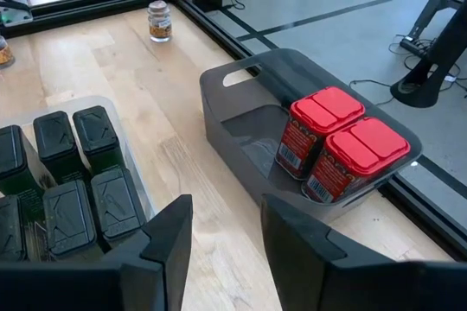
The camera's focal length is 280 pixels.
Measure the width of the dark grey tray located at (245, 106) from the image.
Probably around 20.7 centimeters.
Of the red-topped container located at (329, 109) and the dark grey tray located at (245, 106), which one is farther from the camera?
The dark grey tray is more distant.
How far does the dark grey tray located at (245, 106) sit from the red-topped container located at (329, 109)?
It comes to 13.9 centimeters.
